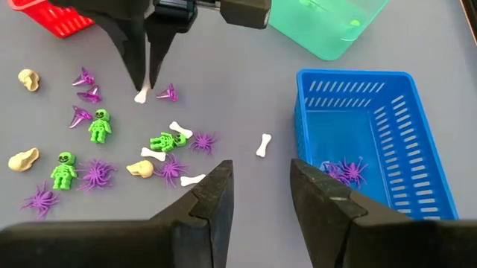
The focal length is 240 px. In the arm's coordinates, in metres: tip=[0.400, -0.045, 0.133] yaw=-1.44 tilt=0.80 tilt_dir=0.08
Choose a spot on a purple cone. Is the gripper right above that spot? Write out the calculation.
Purple cone: at (167, 94)
Spot straight below the gripper: (241, 212)
Gap right in the image ≈ -0.083 m
Gap up in the image ≈ 0.124 m
Image right, in the arm's axes = (cos(yaw), sin(yaw)) = (cos(-1.44), sin(-1.44)) = (0.130, -0.991)
Image up, in the arm's axes = (-sin(yaw), cos(yaw)) = (0.991, 0.130)
Move = gap right × image right + gap up × image up = -0.083 × (0.130, -0.991) + 0.124 × (0.991, 0.130) = (0.112, 0.098) m
Goal = tip + move = (0.400, -0.045) + (0.112, 0.098) = (0.512, 0.053) m
Length of the move = √(0.112² + 0.098²) = 0.149 m
Lined up (within 0.02 m)? 0.149 ≥ 0.02, so no
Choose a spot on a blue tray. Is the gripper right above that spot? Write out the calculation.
Blue tray: at (407, 138)
Spot straight below the gripper: (241, 212)
Gap right in the image ≈ 0.155 m
Gap up in the image ≈ 0.063 m
Image right, in the arm's axes = (cos(yaw), sin(yaw)) = (cos(-1.44), sin(-1.44)) = (0.130, -0.991)
Image up, in the arm's axes = (-sin(yaw), cos(yaw)) = (0.991, 0.130)
Move = gap right × image right + gap up × image up = 0.155 × (0.130, -0.991) + 0.063 × (0.991, 0.130) = (0.083, -0.145) m
Goal = tip + move = (0.400, -0.045) + (0.083, -0.145) = (0.483, -0.190) m
Length of the move = √(0.083² + (-0.145)²) = 0.167 m
Lined up (within 0.02 m)? 0.167 ≥ 0.02, so no
